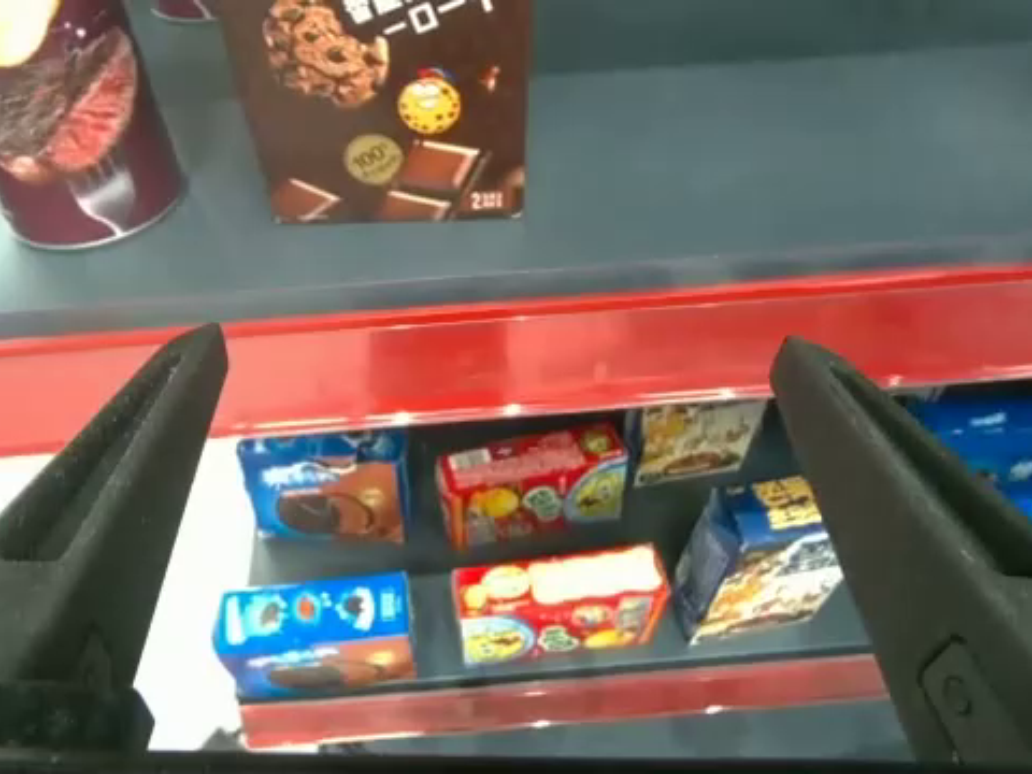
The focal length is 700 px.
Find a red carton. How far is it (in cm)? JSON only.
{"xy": [575, 603], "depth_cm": 53.1}
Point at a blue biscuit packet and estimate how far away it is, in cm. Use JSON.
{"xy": [310, 637], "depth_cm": 52.0}
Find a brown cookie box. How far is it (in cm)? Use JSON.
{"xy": [373, 158], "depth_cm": 25.7}
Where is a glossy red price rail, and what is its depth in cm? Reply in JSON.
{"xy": [482, 362], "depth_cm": 25.5}
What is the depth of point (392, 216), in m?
0.28
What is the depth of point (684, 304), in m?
0.25
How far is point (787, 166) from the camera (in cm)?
28.5
